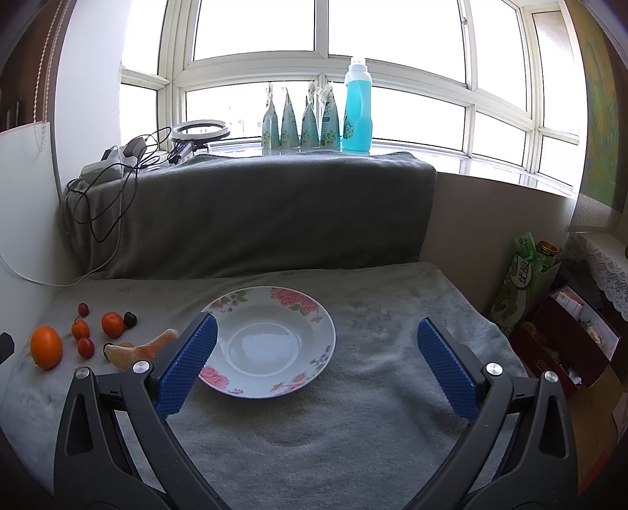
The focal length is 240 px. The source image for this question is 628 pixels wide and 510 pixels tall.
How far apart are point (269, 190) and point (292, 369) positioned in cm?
28.0

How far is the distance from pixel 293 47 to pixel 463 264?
3.739 ft

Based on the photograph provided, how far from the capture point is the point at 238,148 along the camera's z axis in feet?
3.173

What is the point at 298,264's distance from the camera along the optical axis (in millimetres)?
456

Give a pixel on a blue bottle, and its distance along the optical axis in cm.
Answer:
(358, 113), 62.3 cm

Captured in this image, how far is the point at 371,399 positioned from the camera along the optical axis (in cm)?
21.5

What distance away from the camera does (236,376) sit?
23.2 cm

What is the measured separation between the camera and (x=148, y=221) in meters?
0.379

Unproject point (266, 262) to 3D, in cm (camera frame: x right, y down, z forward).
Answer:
(-9.2, 2.7, 44.7)

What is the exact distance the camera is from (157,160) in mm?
418

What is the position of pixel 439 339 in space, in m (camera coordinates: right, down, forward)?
(0.051, 0.038, 0.085)

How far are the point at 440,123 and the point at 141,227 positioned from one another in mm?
1441

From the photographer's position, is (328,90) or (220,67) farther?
(220,67)

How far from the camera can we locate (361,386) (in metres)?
0.231

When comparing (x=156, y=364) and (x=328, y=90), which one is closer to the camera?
(x=156, y=364)

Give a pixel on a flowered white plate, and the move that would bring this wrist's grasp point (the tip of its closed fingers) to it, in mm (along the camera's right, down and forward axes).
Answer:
[271, 341], offset (-58, 85, 162)

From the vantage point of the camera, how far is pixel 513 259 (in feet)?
1.719

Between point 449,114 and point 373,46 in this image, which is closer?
point 373,46

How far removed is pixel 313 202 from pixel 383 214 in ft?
0.434
